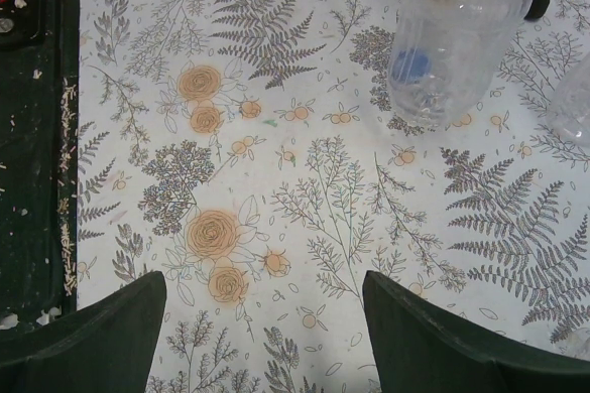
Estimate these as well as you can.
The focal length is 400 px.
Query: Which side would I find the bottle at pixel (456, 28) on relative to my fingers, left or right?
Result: Right
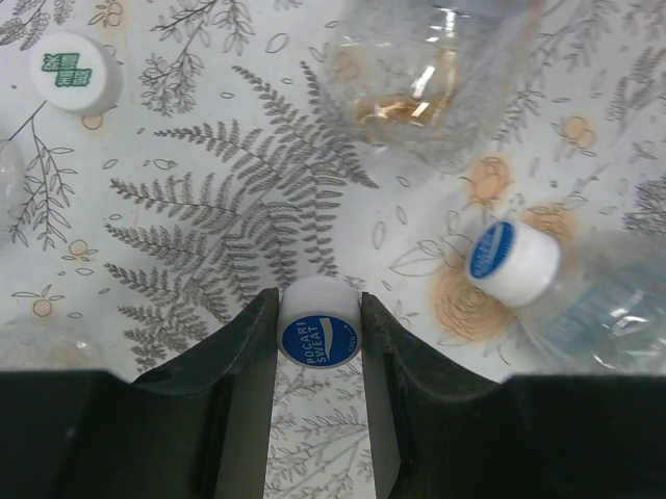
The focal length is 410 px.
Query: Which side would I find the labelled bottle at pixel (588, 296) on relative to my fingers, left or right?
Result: Right
